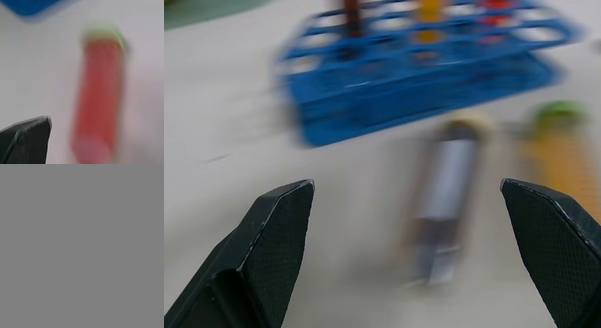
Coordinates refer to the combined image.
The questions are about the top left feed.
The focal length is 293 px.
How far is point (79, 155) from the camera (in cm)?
17.5
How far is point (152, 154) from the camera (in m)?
0.187
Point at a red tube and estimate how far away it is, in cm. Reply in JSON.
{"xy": [99, 97], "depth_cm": 19.3}
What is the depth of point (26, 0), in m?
0.276
